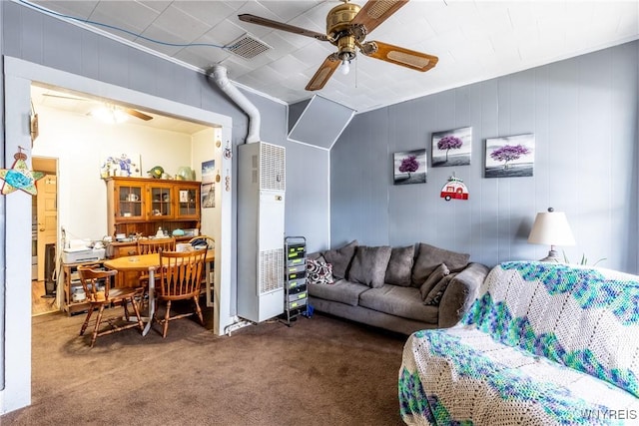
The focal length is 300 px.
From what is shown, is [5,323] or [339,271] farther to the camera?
[339,271]

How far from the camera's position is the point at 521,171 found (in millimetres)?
3043

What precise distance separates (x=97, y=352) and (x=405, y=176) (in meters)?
3.74

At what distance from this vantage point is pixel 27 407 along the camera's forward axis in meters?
1.99

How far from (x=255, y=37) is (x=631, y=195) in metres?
3.40

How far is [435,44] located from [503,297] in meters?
2.07

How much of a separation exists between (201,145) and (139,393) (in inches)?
165

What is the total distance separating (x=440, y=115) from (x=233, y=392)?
3.48 metres

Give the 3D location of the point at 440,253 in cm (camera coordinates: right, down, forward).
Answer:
(136, 46, 338)

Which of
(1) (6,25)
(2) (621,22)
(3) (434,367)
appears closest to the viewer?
(3) (434,367)

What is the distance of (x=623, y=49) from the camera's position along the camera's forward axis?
2561 millimetres

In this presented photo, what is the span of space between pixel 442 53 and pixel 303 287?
2.81 m

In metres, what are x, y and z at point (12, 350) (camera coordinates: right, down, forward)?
(-2.02, 0.91, 1.98)

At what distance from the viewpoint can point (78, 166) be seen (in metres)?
4.32

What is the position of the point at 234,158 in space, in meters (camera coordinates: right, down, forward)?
(-0.95, -0.61, 3.33)

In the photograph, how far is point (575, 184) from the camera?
279 cm

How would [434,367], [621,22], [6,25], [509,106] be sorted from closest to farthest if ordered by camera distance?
1. [434,367]
2. [6,25]
3. [621,22]
4. [509,106]

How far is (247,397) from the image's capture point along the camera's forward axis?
2102 millimetres

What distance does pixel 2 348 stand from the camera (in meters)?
1.95

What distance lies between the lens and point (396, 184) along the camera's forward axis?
3916 millimetres

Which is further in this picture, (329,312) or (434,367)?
(329,312)

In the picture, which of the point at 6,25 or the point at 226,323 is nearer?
the point at 6,25

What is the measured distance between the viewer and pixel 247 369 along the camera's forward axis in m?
2.46
